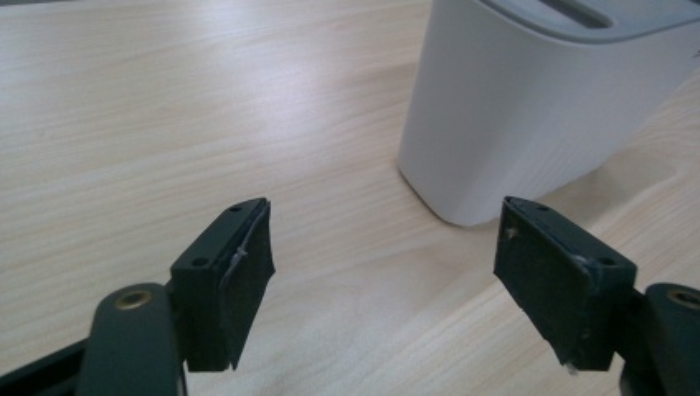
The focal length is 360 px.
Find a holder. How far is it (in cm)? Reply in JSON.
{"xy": [529, 106], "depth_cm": 13.6}
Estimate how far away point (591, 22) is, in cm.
12.9
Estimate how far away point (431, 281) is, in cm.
17.9
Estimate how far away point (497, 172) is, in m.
0.17
